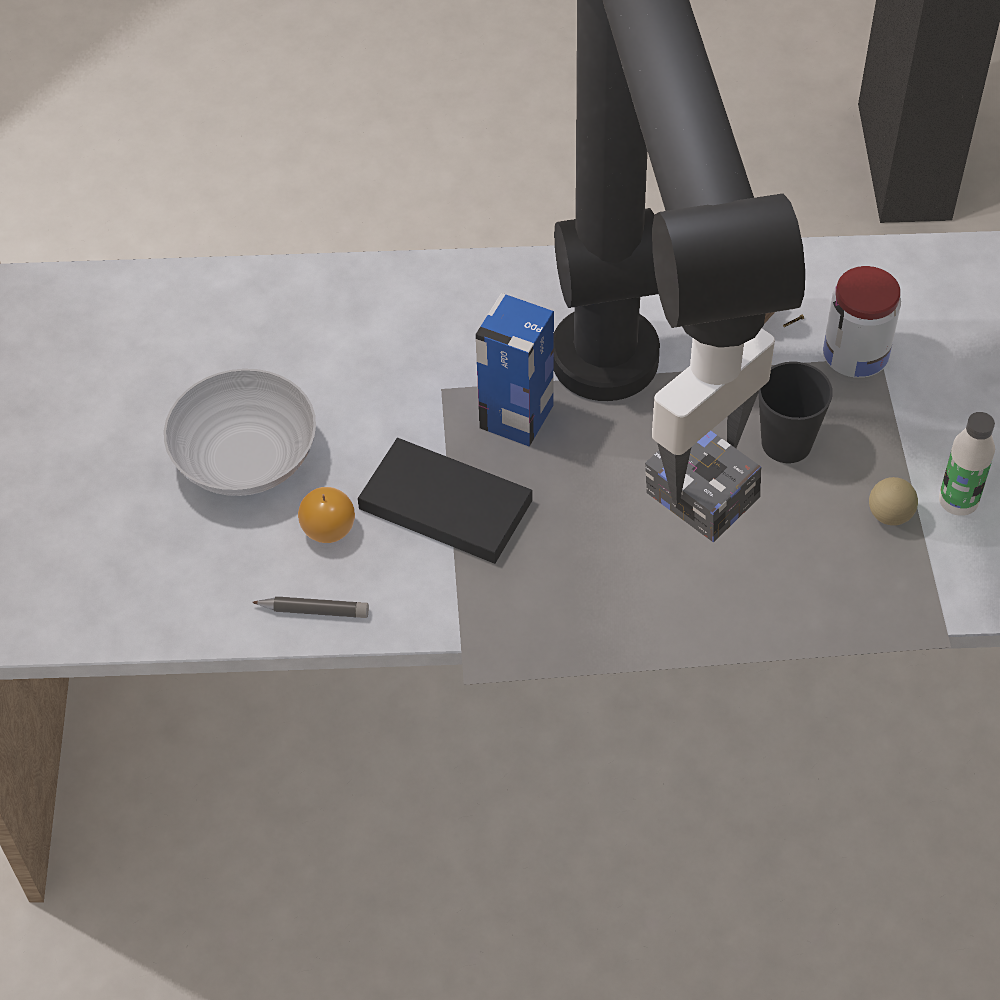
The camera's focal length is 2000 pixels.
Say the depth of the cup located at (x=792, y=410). About 2.43 m
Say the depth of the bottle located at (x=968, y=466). About 2.29 m
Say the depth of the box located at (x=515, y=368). About 2.33 m
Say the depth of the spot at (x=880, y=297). About 2.41 m
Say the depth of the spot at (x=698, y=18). About 3.80 m
